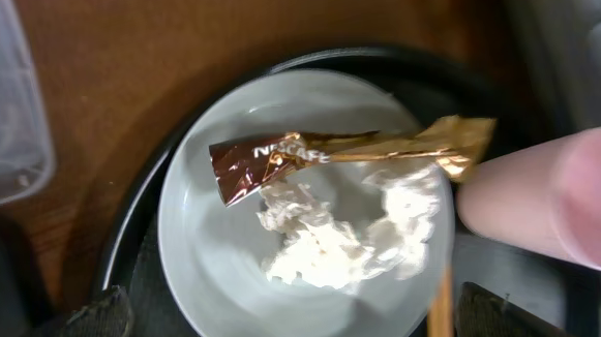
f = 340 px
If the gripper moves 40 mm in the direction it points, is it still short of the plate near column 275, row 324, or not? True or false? True.
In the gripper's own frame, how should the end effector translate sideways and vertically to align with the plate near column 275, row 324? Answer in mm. Aligning the claw with the plate near column 275, row 324 in the gripper's own frame takes 12 mm to the left and 102 mm down.
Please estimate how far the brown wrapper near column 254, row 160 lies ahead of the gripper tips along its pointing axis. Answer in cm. Projected onto the approach axis, the distance from the fingertips to the brown wrapper near column 254, row 160 comes to 10.5 cm.
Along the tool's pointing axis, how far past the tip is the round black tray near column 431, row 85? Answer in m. Projected onto the approach axis, the distance from the fingertips to the round black tray near column 431, row 85 comes to 0.190 m.
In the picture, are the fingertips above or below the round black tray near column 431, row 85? The fingertips appear below the round black tray near column 431, row 85 in the picture.
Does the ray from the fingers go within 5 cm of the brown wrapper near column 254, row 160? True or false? True.
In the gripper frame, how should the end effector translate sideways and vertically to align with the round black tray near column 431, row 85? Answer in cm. To line the gripper up with the round black tray near column 431, row 85 in its own frame, it should move 10.4 cm to the right and 2.8 cm up.
